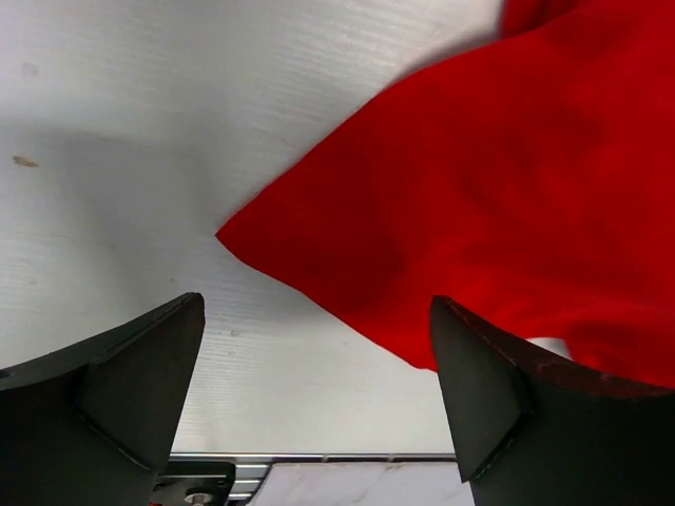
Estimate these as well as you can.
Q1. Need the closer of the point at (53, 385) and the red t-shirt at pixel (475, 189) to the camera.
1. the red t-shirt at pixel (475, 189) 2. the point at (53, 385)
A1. 2

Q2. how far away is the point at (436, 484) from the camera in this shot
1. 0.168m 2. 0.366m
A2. 2

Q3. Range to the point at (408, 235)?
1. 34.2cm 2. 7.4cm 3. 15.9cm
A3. 3

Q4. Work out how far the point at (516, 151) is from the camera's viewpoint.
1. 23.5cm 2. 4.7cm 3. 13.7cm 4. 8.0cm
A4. 3

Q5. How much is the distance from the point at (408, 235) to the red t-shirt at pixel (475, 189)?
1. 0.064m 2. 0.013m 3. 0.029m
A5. 3

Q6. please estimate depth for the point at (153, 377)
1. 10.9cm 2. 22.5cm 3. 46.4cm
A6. 1

